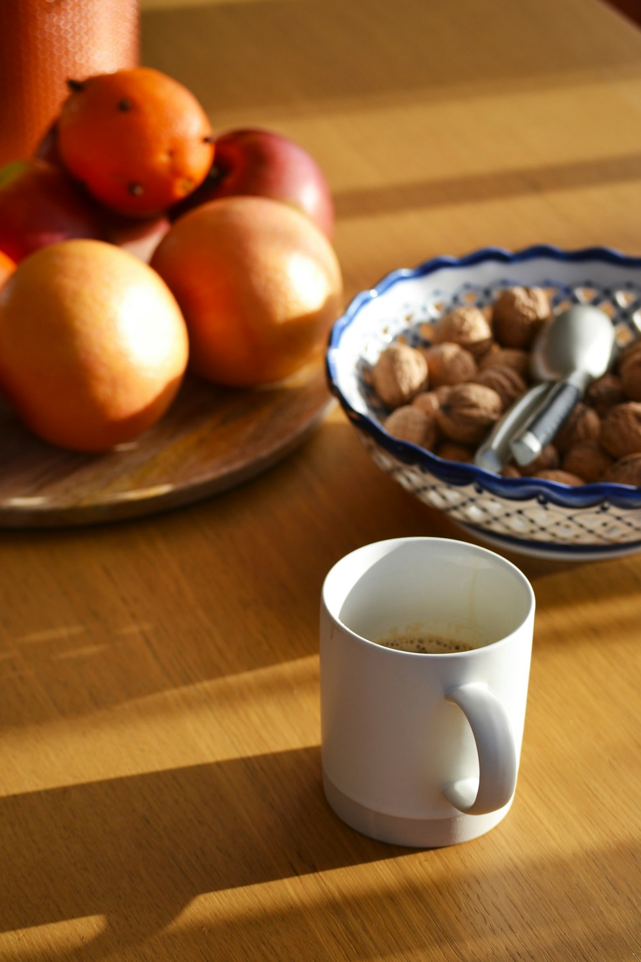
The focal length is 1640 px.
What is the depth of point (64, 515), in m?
0.770
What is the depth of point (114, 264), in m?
0.777
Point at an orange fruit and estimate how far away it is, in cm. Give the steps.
Pixel: (251, 286)
Edges: (215, 200), (288, 373)
Apparent size = √((288 - 215)² + (373 - 200)²) = 188 px
Real size ≈ 9.4 cm
Distance from the camera = focal length × real size / apparent size = 1640 × 9.4 / 188 = 82.0 cm
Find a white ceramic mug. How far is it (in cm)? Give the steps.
Pixel: (415, 700)
Edges: (415, 844), (429, 538)
Apparent size = √((429 - 415)² + (844 - 538)²) = 306 px
Real size ≈ 11.2 cm
Distance from the camera = focal length × real size / apparent size = 1640 × 11.2 / 306 = 60.0 cm
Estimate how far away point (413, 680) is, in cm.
57.5
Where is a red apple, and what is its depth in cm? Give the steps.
Pixel: (265, 174)
Edges: (213, 165), (329, 188)
Apparent size = √((329 - 213)² + (188 - 165)²) = 118 px
Real size ≈ 6.6 cm
Distance from the camera = focal length × real size / apparent size = 1640 × 6.6 / 118 = 91.7 cm
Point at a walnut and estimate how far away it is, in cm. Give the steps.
Pixel: (399, 374)
Edges: (386, 405), (411, 347)
Apparent size = √((411 - 386)² + (405 - 347)²) = 63 px
Real size ≈ 3.0 cm
Distance from the camera = focal length × real size / apparent size = 1640 × 3.0 / 63 = 78.1 cm
